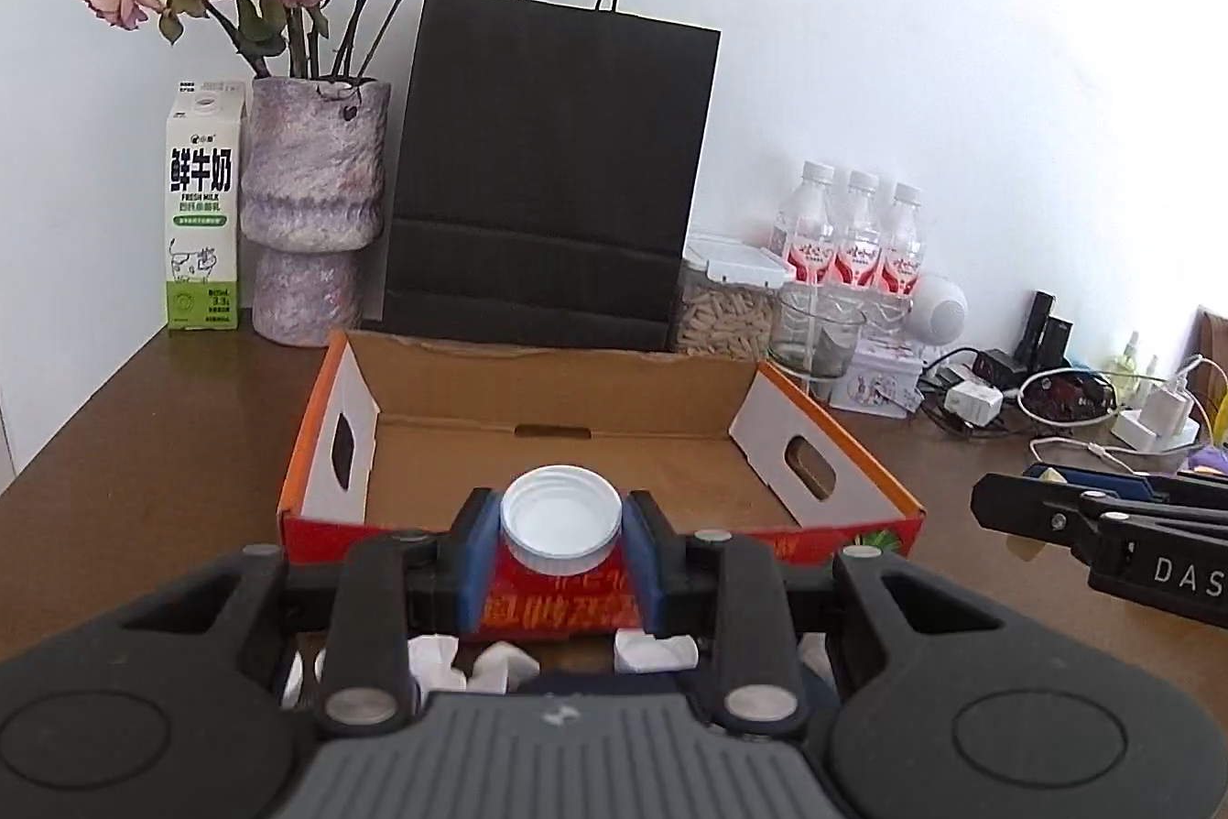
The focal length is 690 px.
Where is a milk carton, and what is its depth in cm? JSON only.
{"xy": [204, 127], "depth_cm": 53.0}
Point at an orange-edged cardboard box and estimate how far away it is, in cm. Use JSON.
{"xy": [408, 425], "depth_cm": 49.6}
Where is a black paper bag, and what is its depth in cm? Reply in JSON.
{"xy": [550, 139], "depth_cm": 55.7}
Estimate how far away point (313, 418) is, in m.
0.345
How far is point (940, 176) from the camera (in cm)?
70.8
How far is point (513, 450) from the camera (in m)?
0.492
